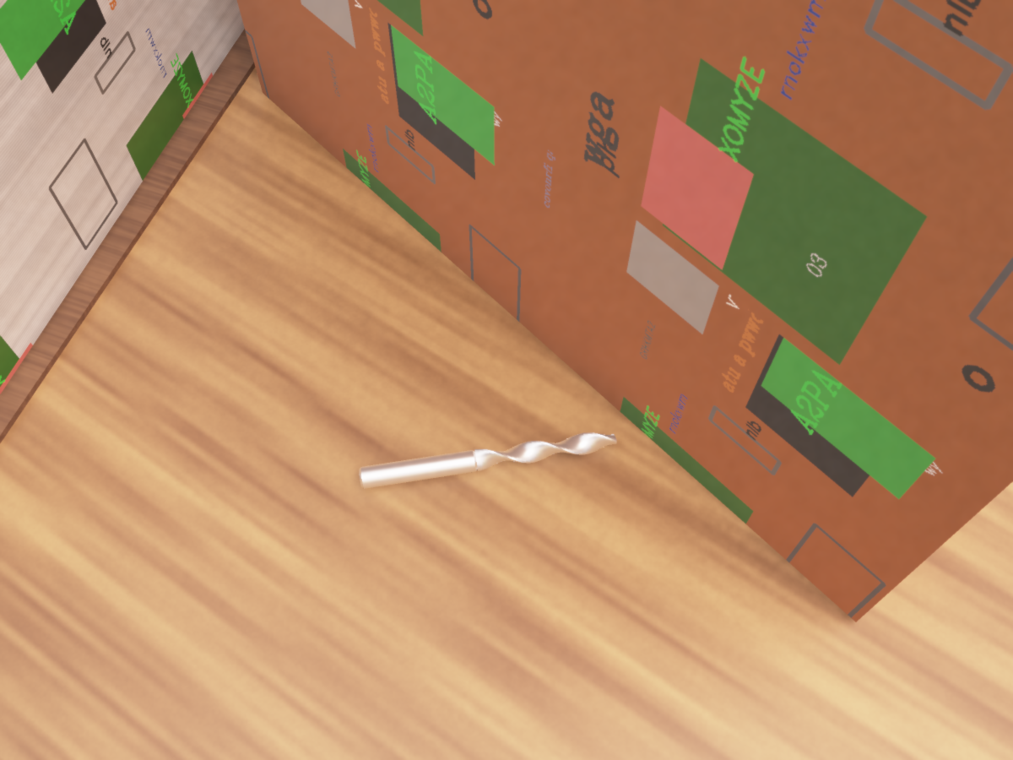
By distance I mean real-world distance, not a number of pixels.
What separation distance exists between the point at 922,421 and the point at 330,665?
0.125m

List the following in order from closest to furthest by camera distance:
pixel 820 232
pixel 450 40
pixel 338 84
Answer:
pixel 820 232 → pixel 450 40 → pixel 338 84

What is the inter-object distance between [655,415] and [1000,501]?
0.081 metres

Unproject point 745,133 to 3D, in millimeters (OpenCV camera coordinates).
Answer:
(34, -35, 145)

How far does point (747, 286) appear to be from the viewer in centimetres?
16.8

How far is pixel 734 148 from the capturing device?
0.149m

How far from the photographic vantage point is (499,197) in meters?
0.216

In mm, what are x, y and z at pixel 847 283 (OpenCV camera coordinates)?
(50, -14, 149)

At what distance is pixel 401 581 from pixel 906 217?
0.430 ft

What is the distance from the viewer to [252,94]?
0.941 ft

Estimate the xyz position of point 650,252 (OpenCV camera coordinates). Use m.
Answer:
(0.026, -0.023, 0.185)

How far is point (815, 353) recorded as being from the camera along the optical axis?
0.166 m

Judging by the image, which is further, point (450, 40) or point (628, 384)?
point (628, 384)

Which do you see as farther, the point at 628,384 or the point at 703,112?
the point at 628,384

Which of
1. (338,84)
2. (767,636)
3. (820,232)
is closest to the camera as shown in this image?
(820,232)

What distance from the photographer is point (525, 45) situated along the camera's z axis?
173 mm

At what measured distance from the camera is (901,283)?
140mm

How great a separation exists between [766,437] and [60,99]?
16.9cm

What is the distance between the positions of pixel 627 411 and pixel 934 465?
0.277ft

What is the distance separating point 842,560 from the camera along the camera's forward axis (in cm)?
20.2

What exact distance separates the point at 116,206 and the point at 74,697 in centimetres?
12.2

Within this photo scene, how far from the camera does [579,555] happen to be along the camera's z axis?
22.2 centimetres
